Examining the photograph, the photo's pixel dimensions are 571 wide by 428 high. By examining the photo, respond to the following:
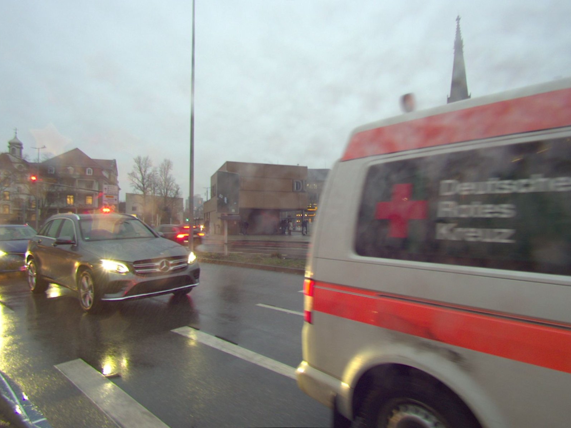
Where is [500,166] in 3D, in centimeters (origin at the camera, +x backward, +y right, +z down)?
(-149, 91, -20)

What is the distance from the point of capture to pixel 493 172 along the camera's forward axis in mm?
1381

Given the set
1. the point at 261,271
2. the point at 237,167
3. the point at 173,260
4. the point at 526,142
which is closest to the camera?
the point at 526,142

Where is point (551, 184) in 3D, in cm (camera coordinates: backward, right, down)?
(-144, 109, -12)

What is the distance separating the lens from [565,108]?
148cm

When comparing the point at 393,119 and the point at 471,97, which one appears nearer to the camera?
the point at 471,97

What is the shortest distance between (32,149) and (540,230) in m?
66.4

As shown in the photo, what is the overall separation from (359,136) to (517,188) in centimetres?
99

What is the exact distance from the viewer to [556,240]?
4.70 ft

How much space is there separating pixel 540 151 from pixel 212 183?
155 feet

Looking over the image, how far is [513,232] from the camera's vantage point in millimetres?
1449

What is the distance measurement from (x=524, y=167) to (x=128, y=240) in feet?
21.3

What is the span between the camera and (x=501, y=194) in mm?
1394

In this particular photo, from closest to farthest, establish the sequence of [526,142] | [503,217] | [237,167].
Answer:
[503,217] → [526,142] → [237,167]

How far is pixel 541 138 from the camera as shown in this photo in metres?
1.50

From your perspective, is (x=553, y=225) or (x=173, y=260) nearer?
(x=553, y=225)

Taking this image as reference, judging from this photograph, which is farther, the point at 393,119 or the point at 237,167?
the point at 237,167

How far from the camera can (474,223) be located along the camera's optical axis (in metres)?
1.47

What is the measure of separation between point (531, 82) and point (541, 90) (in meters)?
0.06

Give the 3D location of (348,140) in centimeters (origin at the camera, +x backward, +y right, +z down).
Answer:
(-230, 41, -47)

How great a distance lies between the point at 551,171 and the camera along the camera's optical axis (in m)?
1.26

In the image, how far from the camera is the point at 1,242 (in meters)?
10.0

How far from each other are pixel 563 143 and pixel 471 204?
16.5 inches
